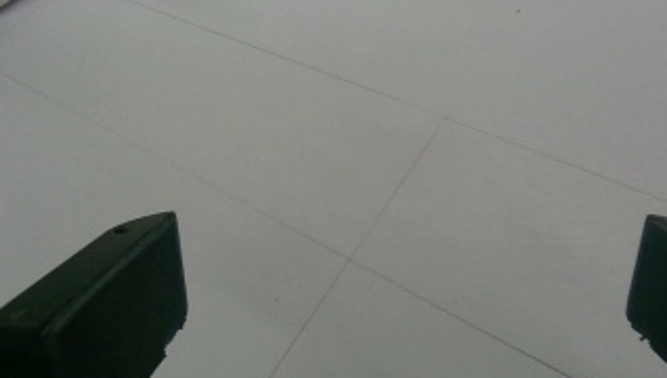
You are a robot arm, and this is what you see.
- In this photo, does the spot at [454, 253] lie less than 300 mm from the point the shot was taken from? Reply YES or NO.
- YES
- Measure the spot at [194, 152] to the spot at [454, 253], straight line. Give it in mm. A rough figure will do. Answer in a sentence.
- I get 145 mm.
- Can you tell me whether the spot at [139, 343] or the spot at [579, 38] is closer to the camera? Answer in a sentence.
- That's the spot at [139, 343].
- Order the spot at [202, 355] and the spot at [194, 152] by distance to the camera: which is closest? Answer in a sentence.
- It's the spot at [202, 355].
